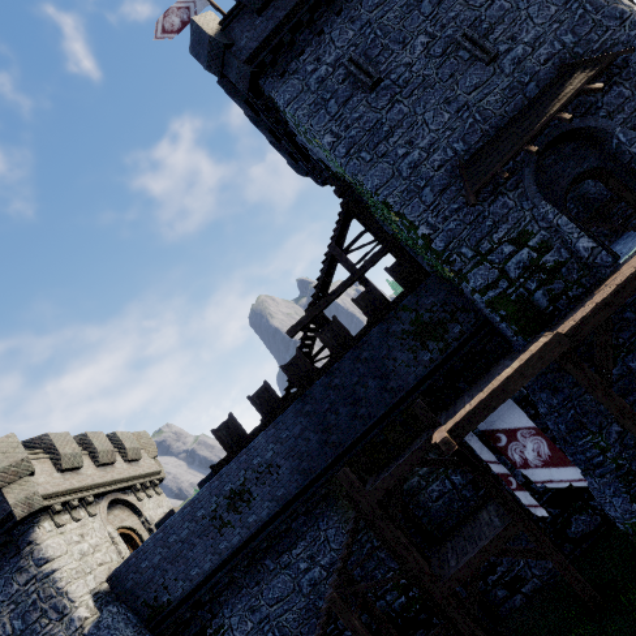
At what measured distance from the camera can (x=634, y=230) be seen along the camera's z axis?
48.8ft

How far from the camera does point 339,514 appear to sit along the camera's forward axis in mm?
15789

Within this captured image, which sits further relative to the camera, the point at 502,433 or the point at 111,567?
the point at 111,567

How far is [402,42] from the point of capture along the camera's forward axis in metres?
14.5

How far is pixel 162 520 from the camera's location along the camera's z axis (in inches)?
851

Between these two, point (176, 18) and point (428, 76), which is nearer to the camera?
point (428, 76)

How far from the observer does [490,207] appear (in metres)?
13.1

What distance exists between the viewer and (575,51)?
12631 millimetres

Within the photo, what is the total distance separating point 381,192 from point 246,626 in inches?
662

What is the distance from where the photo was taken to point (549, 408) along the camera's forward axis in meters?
11.7

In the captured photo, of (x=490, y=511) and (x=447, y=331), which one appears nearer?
(x=490, y=511)

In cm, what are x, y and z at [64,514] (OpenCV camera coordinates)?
(-1028, 806, 1813)

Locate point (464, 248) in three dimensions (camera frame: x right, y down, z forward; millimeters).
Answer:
(4864, -2278, 13289)

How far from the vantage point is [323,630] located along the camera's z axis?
12.3 metres

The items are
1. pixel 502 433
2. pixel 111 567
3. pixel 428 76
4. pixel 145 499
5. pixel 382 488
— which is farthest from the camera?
pixel 145 499

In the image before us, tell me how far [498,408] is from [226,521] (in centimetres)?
1148

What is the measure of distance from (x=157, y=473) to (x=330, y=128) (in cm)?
2175

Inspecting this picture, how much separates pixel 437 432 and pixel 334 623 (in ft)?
30.8

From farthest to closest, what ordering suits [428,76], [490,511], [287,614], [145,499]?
[145,499], [287,614], [428,76], [490,511]

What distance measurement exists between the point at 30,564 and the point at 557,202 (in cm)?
2265

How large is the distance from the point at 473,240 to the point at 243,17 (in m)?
12.3

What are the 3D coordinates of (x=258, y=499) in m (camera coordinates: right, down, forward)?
(-2.15, 6.91, 16.15)

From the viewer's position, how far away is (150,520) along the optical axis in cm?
2233
